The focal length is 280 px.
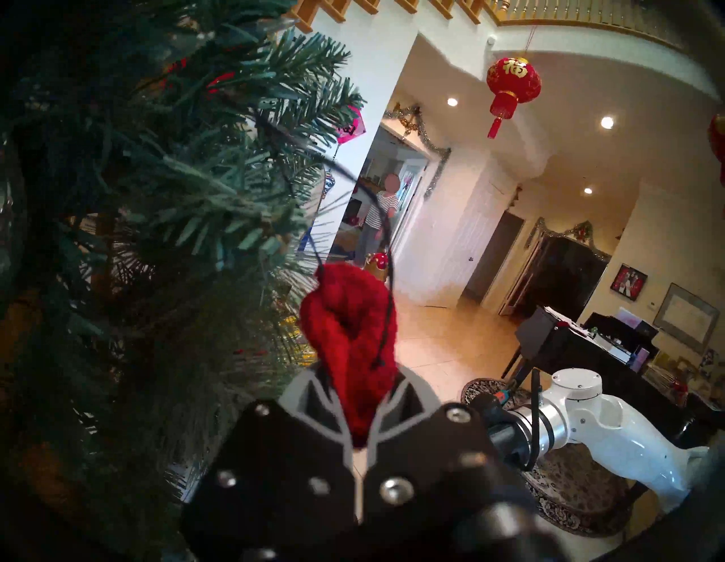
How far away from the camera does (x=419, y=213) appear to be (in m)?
4.01

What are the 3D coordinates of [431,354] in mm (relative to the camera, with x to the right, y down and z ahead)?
(696, 715, 2707)

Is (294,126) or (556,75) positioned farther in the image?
(556,75)

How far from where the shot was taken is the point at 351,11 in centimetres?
137.2

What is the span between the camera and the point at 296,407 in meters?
0.08

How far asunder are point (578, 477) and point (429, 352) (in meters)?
1.62

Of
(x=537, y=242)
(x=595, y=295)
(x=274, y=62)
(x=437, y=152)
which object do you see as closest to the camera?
(x=274, y=62)

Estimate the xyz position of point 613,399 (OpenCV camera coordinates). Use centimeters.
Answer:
(40.2, 18.7, 36.2)

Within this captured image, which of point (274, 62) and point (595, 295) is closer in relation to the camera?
point (274, 62)

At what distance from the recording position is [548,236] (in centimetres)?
434.6

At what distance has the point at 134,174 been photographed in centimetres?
8.8

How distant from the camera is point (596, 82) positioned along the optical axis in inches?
62.88

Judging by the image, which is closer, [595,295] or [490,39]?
[490,39]

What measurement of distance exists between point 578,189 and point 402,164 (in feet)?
8.89

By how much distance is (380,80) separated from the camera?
1.70 metres

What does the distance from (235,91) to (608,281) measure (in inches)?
161.68

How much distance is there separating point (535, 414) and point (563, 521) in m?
1.79

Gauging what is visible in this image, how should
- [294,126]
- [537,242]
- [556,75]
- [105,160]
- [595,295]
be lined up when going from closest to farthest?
1. [105,160]
2. [294,126]
3. [556,75]
4. [595,295]
5. [537,242]

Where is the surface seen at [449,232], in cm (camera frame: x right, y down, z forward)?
(118.2, -67.2, 365.9)

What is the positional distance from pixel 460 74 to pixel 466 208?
1760mm

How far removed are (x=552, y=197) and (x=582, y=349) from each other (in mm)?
3980

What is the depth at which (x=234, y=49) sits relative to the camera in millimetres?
103

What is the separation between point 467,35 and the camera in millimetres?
1823
